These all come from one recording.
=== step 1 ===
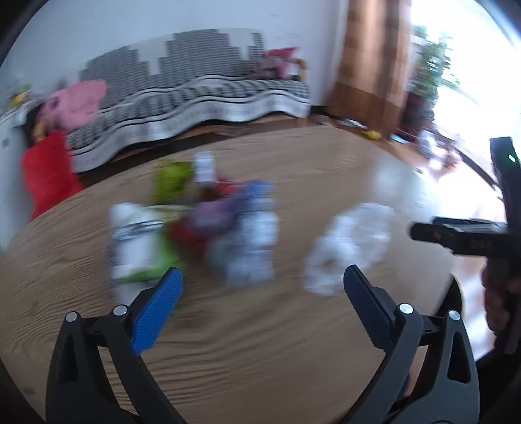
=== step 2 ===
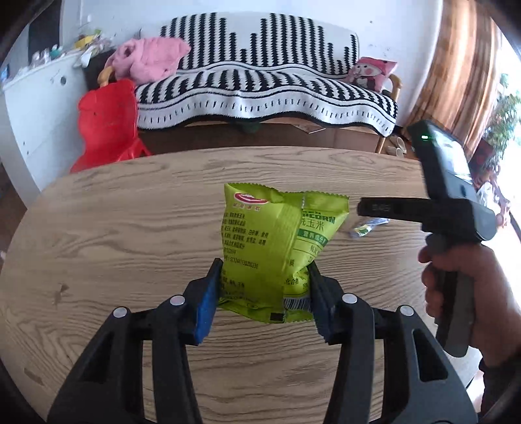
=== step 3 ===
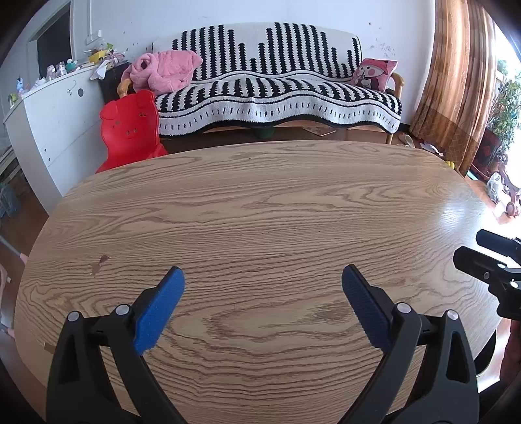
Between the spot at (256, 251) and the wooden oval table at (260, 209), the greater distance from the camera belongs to the wooden oval table at (260, 209).
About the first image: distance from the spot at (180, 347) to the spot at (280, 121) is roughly 51 in
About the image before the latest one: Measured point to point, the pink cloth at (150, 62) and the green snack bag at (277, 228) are 49 in apart.
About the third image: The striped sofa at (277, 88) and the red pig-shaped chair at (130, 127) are 30 in apart.
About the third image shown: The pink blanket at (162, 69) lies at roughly 34 in from the camera.
